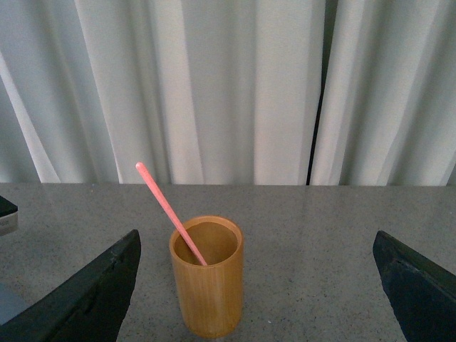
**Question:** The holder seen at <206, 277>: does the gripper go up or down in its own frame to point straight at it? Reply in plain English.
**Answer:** To aim directly at the holder seen at <206, 277>, the end effector must shift, in its own frame, down.

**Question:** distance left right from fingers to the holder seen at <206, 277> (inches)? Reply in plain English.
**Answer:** Taken left-right from the claw, the holder seen at <206, 277> is located 1.2 in to the left.

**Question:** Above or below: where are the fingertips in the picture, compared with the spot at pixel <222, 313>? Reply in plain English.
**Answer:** The fingertips appear above the spot at pixel <222, 313> in the picture.

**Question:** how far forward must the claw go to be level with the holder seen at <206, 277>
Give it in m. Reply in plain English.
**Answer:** The along-axis distance from the fingertips to the holder seen at <206, 277> works out to 0.117 m.

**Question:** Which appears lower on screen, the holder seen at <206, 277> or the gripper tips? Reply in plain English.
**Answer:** The holder seen at <206, 277> is lower in the image.

